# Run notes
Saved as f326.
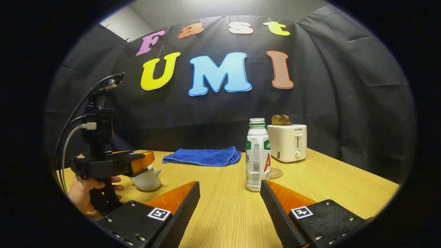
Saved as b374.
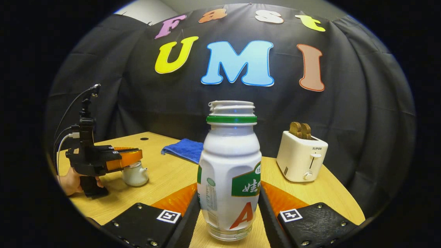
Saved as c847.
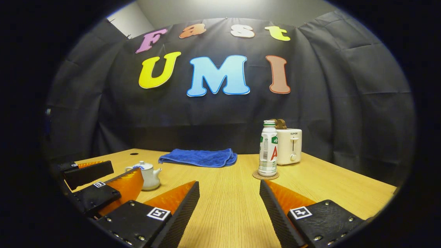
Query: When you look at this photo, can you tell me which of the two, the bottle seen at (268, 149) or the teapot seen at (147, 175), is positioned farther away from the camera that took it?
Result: bottle
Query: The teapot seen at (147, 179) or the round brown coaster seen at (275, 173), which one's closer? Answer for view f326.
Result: teapot
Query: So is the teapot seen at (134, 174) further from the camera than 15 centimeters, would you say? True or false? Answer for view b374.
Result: true
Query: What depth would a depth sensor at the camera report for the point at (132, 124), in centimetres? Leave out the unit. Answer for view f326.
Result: 74.0
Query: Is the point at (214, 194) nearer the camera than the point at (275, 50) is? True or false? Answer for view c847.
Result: true
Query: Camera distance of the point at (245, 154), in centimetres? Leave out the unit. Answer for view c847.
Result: 68.3
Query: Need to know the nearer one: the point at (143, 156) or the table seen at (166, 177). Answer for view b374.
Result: table seen at (166, 177)
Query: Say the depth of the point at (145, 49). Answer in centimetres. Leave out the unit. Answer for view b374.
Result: 72.9
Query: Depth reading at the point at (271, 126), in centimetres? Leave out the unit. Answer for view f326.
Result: 53.5
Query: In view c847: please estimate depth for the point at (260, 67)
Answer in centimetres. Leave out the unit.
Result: 67.8
